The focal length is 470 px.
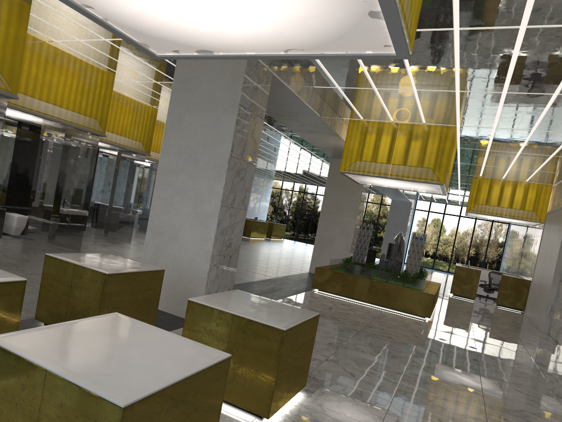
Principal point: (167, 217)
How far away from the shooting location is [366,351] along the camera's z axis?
9456mm

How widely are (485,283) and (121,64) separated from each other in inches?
853

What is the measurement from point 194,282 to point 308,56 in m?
5.38

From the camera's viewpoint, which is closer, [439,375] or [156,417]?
[156,417]

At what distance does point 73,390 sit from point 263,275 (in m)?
15.7

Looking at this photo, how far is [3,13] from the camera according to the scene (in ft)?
31.6

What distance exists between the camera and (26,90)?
12.3 m

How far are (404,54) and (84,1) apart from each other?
3.16 m

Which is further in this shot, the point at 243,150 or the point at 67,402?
the point at 243,150

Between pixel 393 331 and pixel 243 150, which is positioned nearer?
pixel 243 150

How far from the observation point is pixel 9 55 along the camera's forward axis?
994cm

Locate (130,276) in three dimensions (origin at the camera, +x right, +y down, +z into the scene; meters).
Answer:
(-0.56, 0.89, 7.13)

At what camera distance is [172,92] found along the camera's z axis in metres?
9.89

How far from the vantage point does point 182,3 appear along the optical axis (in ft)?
14.1

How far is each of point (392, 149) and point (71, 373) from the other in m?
14.4

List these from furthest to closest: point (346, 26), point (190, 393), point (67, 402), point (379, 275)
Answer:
point (379, 275) > point (346, 26) > point (190, 393) > point (67, 402)

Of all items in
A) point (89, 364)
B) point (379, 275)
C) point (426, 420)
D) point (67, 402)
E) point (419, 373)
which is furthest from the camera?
point (379, 275)

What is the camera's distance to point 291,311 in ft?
20.6

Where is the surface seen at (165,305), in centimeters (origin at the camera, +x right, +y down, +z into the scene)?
(-4, 180, 971)

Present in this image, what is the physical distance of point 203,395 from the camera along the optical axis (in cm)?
367

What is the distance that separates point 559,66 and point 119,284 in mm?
8705

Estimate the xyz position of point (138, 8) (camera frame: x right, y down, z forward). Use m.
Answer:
(-0.27, -2.06, 4.61)

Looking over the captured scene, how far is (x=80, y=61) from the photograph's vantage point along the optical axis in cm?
1376
